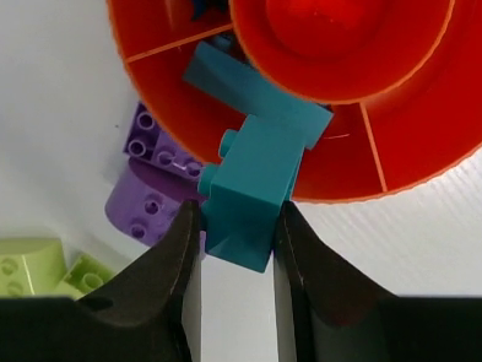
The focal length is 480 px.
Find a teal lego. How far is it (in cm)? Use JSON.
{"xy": [247, 188], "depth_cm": 12.5}
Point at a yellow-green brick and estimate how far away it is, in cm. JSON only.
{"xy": [12, 266], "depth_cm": 28.2}
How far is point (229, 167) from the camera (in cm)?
13.0
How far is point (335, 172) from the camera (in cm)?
18.9
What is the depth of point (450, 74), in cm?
19.3
